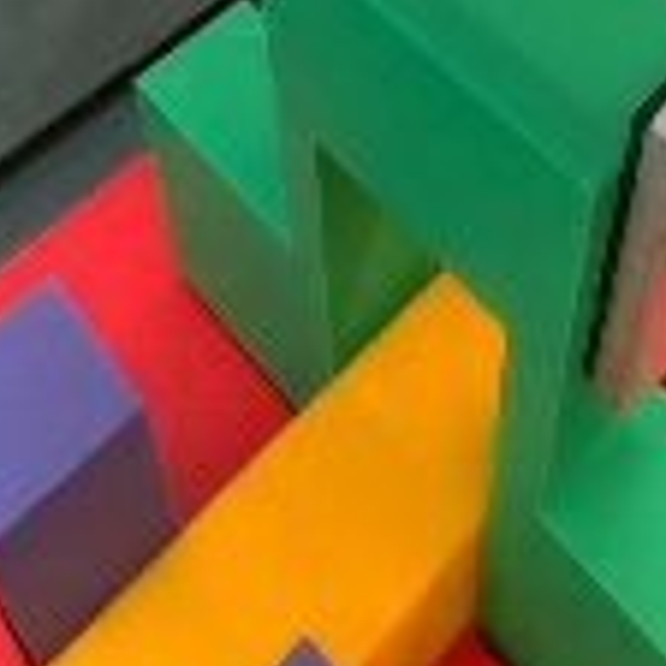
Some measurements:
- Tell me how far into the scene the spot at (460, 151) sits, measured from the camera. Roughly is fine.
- Around 0.13 m
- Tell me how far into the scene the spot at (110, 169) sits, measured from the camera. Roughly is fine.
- Around 0.34 m
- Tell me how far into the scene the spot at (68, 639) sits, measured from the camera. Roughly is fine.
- Around 0.17 m
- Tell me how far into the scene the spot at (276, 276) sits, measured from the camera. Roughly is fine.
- Around 0.20 m
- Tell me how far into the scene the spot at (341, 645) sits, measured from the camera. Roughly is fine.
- Around 0.16 m
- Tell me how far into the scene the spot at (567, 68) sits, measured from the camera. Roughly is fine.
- Around 0.12 m
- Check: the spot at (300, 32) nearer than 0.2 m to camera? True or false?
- True
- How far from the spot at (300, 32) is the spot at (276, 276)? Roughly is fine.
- Around 0.06 m
